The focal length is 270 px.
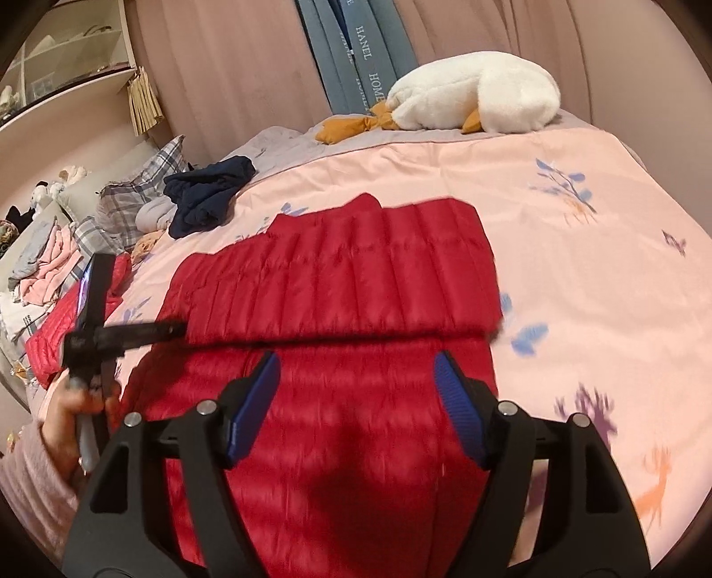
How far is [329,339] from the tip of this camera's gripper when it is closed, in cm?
10.6

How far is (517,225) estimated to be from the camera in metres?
0.32

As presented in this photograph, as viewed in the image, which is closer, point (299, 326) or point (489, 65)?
point (299, 326)

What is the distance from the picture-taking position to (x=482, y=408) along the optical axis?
75 millimetres

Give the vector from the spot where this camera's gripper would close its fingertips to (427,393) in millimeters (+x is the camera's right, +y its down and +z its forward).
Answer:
(46, 37, 39)

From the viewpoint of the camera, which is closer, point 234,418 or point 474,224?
point 234,418

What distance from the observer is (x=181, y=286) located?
0.34 meters

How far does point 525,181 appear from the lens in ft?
1.31

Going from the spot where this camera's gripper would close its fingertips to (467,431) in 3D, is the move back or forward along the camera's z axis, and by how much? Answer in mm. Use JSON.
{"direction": "back", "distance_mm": 54}

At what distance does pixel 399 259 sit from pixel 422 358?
94 mm

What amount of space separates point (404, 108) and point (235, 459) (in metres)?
0.77

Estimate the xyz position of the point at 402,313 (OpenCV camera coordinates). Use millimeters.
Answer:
(35, 23, 210)

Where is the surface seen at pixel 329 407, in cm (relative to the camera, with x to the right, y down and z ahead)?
(-2.0, 8.9, 18.2)

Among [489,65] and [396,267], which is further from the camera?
[489,65]

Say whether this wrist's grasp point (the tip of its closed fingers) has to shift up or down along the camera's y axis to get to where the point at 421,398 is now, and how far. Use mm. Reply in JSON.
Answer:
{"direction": "down", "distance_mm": 40}

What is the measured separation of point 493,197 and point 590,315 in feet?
0.86

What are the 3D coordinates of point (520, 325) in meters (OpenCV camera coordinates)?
(0.144, 0.037, 0.209)

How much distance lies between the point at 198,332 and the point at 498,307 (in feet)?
0.97

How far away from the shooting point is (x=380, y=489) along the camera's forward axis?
0.427 feet

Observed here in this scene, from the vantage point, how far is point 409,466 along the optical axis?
0.14 meters

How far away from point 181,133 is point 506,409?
75.16 inches

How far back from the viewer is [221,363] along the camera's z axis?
0.24m

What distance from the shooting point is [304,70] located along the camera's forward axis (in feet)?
3.31

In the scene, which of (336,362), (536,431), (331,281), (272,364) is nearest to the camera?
(536,431)

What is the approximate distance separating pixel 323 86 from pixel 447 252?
1272 millimetres

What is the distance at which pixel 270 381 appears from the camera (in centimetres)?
10.2

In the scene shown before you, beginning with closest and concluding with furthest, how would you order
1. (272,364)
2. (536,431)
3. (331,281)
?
(536,431)
(272,364)
(331,281)
